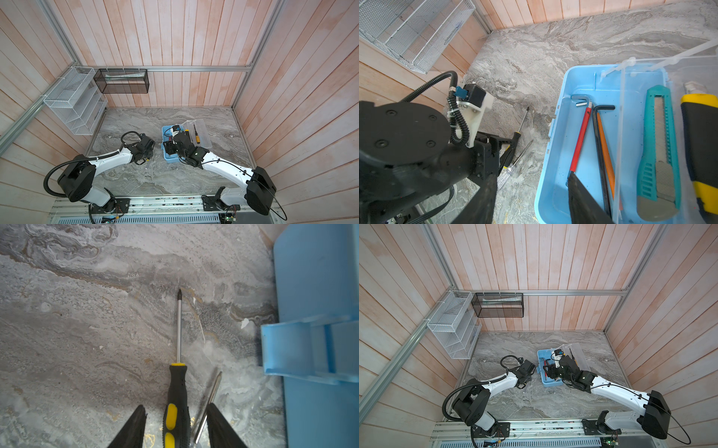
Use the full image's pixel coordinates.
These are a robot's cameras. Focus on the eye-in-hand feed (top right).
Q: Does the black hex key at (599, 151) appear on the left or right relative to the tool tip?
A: Right for the black hex key at (599, 151).
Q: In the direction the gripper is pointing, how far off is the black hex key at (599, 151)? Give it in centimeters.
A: 11.4 cm more.
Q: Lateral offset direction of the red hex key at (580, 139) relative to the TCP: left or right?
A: From what I can see, right.
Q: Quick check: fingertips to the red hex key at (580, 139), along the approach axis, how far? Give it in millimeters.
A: 138 mm ahead.
